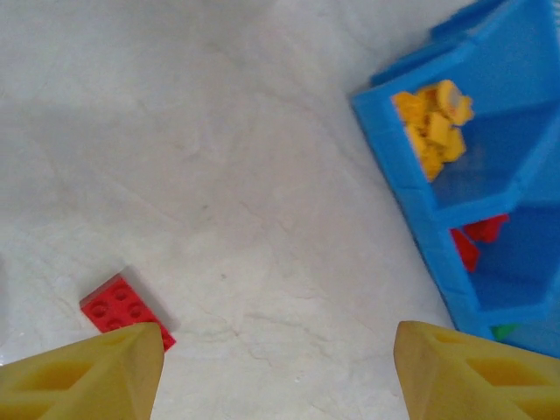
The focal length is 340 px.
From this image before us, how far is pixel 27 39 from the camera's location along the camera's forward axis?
0.213m

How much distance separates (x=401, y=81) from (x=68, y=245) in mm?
290

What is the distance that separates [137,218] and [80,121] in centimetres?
7.6

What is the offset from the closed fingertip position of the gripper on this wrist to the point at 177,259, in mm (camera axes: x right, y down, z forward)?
(-77, 3, 175)

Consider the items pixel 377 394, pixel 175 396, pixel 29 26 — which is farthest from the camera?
pixel 377 394

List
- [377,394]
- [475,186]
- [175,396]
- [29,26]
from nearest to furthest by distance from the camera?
[29,26] < [175,396] < [475,186] < [377,394]

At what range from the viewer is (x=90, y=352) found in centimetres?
7.3

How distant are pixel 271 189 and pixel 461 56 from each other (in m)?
0.192

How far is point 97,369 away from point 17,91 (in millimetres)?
219

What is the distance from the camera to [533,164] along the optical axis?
35.0cm

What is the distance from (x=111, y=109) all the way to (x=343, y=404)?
36.2 cm

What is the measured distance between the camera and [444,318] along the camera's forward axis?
0.466 metres

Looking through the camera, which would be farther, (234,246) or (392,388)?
(392,388)

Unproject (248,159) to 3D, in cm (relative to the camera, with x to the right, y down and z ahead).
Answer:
(-2.3, -4.5, 29.9)

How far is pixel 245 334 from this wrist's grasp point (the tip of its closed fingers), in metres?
0.224

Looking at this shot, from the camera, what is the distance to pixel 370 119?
1.086 feet

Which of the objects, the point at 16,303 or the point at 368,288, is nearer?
the point at 16,303

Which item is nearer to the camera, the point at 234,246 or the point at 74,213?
the point at 74,213

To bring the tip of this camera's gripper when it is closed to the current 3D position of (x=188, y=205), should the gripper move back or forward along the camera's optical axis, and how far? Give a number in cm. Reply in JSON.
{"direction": "forward", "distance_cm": 17.9}

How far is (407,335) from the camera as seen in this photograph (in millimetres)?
85

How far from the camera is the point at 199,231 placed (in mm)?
277

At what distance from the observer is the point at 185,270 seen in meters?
0.272

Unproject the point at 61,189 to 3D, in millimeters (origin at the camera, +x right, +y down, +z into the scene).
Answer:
(-141, -14, 225)

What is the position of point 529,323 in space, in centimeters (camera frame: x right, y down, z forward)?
(39.0, 17.2, 52.0)

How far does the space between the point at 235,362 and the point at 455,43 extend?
1.099ft

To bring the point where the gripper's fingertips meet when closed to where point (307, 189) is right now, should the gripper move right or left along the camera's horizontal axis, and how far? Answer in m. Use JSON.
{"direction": "right", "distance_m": 0.031}

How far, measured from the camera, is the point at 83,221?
0.763 ft
